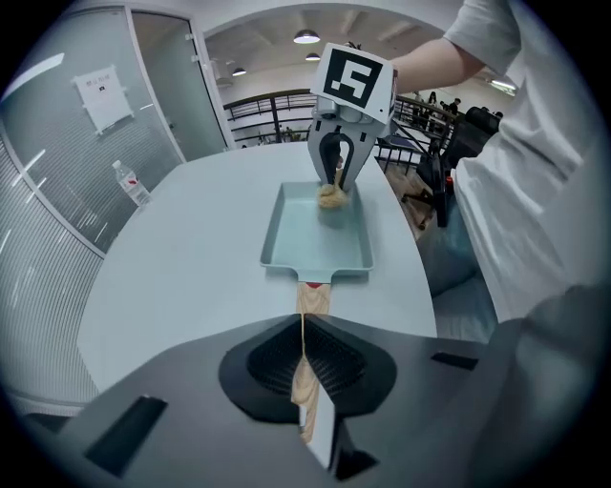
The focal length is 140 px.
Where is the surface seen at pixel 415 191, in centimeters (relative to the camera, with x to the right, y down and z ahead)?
(115.8, -54.5, 119.4)

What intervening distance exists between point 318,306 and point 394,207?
0.864ft

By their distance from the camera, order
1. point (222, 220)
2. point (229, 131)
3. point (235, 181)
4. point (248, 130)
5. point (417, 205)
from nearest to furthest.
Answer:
1. point (222, 220)
2. point (235, 181)
3. point (417, 205)
4. point (229, 131)
5. point (248, 130)

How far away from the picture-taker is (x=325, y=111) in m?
0.138

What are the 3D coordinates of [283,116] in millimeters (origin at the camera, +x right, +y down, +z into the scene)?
(-271, -1839, 1656)

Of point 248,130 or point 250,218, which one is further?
point 248,130

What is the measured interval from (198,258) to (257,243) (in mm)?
122

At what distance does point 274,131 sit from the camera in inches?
68.54

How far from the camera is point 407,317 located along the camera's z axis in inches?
6.38

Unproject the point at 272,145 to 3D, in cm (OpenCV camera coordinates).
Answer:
(-11.5, -38.9, 49.3)

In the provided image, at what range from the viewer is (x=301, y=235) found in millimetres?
249

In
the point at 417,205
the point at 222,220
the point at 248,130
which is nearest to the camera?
the point at 222,220

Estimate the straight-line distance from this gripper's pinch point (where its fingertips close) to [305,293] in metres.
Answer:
0.048

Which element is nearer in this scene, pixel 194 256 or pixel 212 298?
pixel 212 298

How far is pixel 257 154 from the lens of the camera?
17.95 inches

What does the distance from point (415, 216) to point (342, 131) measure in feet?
4.380

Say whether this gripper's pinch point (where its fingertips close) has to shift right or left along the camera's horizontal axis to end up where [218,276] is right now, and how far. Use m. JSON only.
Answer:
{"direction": "left", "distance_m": 0.148}

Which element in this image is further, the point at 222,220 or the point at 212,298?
the point at 222,220

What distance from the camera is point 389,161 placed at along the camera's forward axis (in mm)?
1450

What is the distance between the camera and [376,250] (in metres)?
0.224

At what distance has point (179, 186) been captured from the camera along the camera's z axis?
41.3 centimetres

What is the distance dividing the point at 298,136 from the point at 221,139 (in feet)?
3.586

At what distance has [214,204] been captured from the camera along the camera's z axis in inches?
12.70

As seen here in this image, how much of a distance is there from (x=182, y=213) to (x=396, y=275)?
1.656 feet

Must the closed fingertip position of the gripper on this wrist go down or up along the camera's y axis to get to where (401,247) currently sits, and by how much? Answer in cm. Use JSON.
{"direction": "up", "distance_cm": 4.8}

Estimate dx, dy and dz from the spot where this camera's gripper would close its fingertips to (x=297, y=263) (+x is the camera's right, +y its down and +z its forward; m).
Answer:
(-0.015, -0.024, 0.110)

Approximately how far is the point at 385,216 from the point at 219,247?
32.7cm
